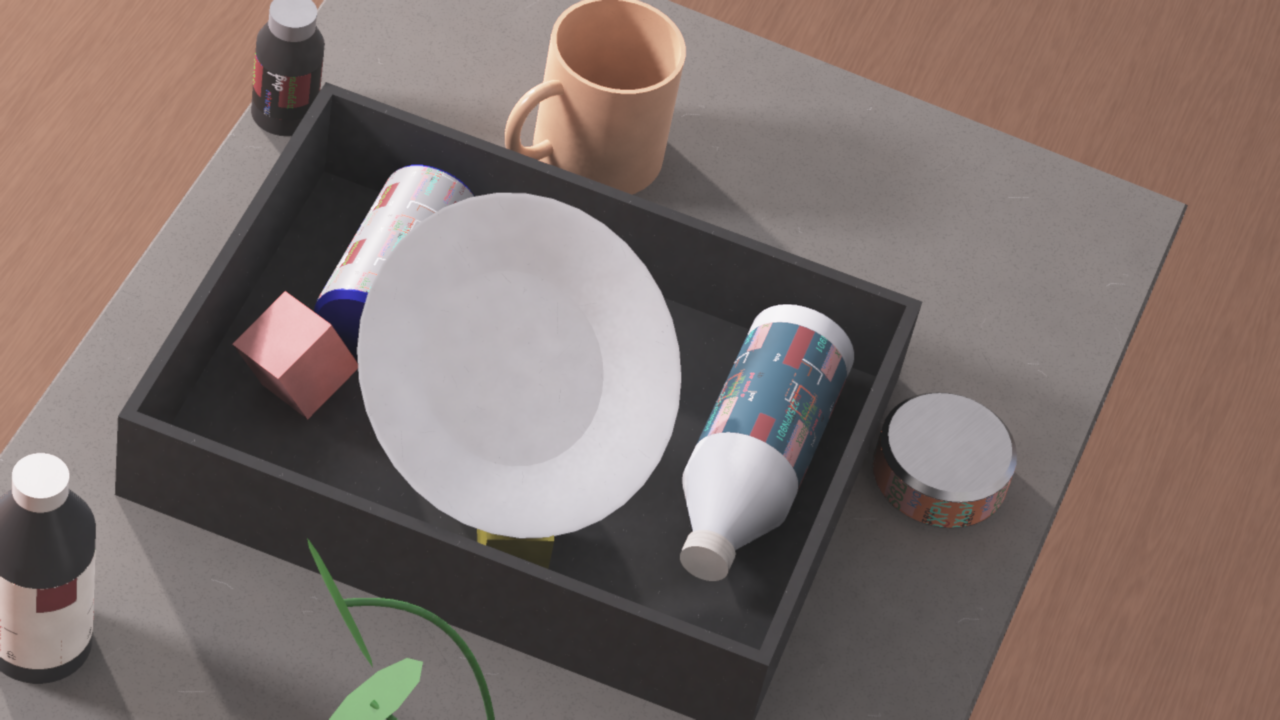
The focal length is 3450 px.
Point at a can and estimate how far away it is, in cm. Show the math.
Pixel: (944, 460)
Endpoints: (879, 438), (1009, 481)
Size in the image = sqrt((1009 - 879)^2 + (481 - 438)^2) = 137 px
Actual size: about 8.3 cm
Depth = focal length * actual size / size in the image = 3450 * 8.3 / 137 = 209.0 cm
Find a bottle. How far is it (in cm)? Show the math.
Pixel: (287, 66)
Endpoints: (254, 64), (321, 70)
Size in the image = sqrt((321 - 254)^2 + (70 - 64)^2) = 67 px
Actual size: about 4.3 cm
Depth = focal length * actual size / size in the image = 3450 * 4.3 / 67 = 221.4 cm
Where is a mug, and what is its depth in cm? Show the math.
Pixel: (599, 116)
Endpoints: (546, 65), (673, 111)
Size in the image = sqrt((673 - 546)^2 + (111 - 65)^2) = 135 px
Actual size: about 8.7 cm
Depth = focal length * actual size / size in the image = 3450 * 8.7 / 135 = 222.3 cm
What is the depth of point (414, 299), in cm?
201.2
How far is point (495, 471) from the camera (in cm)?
202.0
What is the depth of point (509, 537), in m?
2.009
